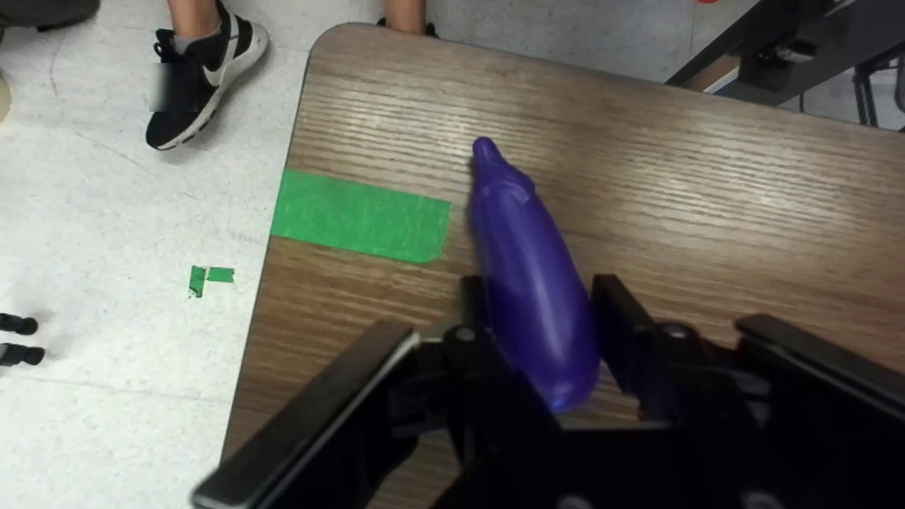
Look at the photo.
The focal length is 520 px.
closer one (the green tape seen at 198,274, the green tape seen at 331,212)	green tape seen at 331,212
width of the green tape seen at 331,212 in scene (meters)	0.024
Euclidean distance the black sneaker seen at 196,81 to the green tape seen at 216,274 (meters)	0.306
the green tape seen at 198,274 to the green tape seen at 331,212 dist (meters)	0.779
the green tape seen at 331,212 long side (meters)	0.063
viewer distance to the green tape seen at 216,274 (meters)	0.868
